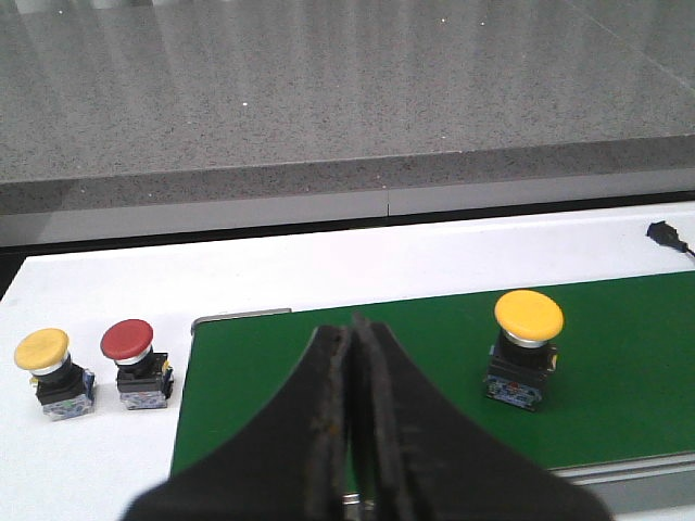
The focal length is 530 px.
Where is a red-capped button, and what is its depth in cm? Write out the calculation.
Position in the image: (126, 339)
Opposite edges: (102, 339), (151, 339)
Size in the image = 151 − 102 = 49 px
True size ≈ 3.7 cm
Distance = focal length × true size ÷ size in the image = 530 × 3.7 ÷ 49 = 40.0 cm
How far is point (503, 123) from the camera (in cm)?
60.3
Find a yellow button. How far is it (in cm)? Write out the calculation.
Position in the image: (525, 312)
Opposite edges: (495, 315), (561, 315)
Size in the image = 561 − 495 = 66 px
True size ≈ 3.8 cm
Distance = focal length × true size ÷ size in the image = 530 × 3.8 ÷ 66 = 30.5 cm
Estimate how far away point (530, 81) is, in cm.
68.5
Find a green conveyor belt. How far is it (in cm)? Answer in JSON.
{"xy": [619, 402], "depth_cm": 35.0}
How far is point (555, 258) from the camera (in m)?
0.565
